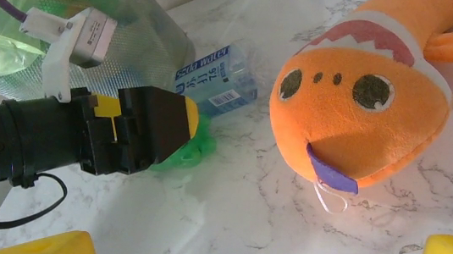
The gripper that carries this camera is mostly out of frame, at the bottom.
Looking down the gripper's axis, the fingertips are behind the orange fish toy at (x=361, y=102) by four inches.
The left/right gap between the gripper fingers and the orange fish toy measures two inches to the right.
